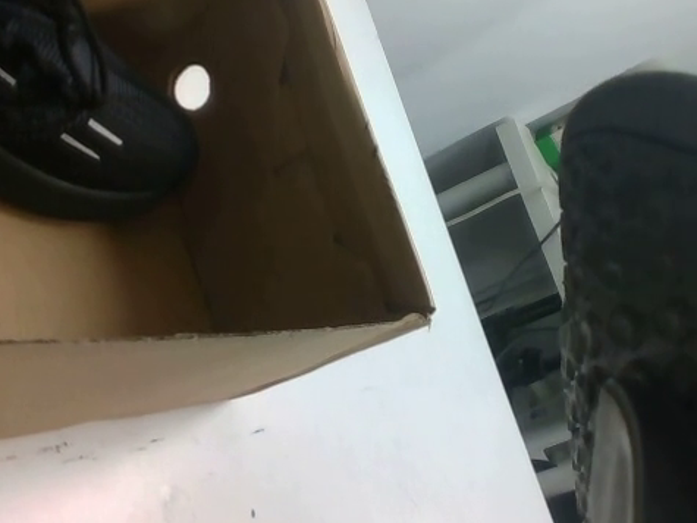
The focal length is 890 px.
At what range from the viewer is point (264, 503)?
468 millimetres

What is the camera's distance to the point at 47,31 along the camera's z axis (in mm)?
331

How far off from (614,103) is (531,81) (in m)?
1.199

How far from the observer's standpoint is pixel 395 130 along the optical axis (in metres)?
0.858

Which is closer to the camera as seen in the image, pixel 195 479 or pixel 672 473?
pixel 672 473

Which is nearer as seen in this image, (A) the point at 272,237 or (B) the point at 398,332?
(B) the point at 398,332

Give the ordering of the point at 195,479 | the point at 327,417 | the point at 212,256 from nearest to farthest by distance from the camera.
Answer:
the point at 195,479 → the point at 212,256 → the point at 327,417

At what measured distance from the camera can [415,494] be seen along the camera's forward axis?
0.603 metres

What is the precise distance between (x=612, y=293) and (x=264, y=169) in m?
0.366

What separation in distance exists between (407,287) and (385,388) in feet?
0.699

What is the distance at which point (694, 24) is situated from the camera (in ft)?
4.075

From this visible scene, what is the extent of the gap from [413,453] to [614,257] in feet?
1.718

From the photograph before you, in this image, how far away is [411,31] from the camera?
1.054 metres

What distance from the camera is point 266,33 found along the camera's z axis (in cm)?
47.2

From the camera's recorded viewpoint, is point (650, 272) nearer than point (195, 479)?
Yes

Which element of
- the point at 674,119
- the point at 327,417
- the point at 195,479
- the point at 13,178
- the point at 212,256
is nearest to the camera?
the point at 674,119

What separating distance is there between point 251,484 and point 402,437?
178 millimetres

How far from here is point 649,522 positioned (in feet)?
0.247

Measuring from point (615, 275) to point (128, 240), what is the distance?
36.9 centimetres

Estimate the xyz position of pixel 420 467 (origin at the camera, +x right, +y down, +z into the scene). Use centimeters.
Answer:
(5.1, 14.5, 62.4)

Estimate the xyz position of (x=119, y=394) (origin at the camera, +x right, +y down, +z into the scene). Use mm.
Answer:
(-84, 49, 333)

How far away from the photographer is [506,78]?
123.6 centimetres

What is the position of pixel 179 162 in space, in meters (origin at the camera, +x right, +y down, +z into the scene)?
(-0.084, -0.049, 0.448)
